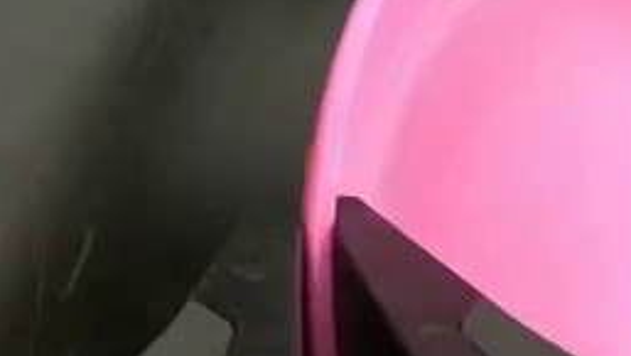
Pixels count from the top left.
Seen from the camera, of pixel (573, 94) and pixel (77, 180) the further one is pixel (77, 180).
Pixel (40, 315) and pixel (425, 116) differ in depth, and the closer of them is pixel (425, 116).
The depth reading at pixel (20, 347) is 17.7 cm.
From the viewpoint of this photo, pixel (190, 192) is 21.1 cm away.
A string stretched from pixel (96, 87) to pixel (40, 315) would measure 6.0 cm.
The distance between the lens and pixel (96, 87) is 20.4 cm.
